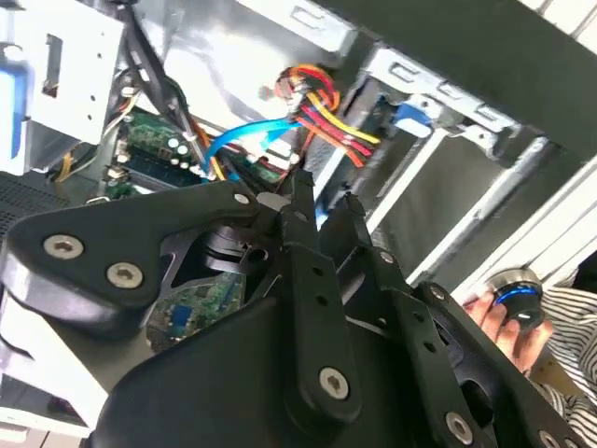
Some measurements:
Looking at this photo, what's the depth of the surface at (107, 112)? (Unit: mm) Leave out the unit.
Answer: 181
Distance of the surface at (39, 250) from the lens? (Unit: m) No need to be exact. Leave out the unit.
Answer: 0.06
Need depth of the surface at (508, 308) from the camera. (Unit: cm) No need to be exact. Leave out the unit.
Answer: 44
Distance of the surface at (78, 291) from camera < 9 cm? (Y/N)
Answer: Y.
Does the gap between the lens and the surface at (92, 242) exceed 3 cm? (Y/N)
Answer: Y.
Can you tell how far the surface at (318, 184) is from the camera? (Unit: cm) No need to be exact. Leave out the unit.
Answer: 22
